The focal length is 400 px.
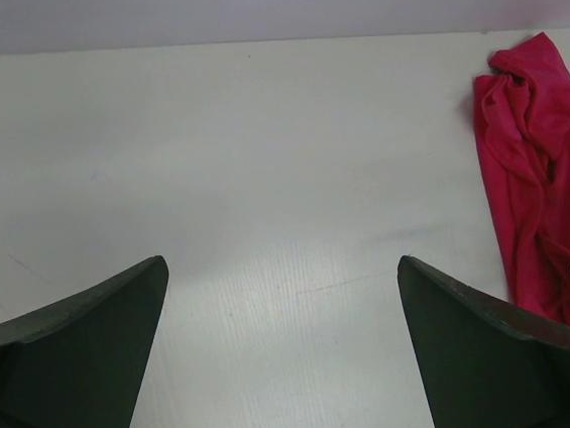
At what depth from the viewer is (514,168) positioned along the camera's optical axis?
46.3 cm

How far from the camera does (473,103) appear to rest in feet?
1.553

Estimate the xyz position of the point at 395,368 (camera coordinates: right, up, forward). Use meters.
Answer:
(0.114, -0.161, 0.413)

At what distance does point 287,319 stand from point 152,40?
28.7 centimetres

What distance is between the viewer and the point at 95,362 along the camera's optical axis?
3.76 inches

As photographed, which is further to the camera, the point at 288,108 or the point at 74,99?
the point at 288,108

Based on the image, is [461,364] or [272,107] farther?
[272,107]

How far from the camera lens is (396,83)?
445 mm

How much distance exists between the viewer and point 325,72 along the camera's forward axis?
0.421 m

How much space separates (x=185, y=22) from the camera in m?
0.346

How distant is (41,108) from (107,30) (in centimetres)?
8.8

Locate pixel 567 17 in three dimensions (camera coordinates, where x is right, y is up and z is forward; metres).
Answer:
(0.347, 0.241, 0.496)

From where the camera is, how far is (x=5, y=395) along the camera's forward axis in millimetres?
66

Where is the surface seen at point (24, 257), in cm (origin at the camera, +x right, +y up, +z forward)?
(-21.7, -3.6, 32.6)

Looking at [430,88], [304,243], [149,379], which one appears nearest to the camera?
[149,379]

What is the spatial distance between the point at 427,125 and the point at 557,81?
0.579 ft

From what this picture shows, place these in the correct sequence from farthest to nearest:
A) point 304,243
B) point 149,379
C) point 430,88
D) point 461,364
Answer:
point 430,88 > point 304,243 > point 149,379 > point 461,364

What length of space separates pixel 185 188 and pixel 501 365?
32.5 cm

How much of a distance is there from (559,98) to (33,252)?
22.87 inches

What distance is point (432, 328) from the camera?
4.62 inches

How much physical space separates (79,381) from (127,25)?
324 millimetres

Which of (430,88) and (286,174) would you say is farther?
(430,88)

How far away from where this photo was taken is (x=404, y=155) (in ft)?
1.440
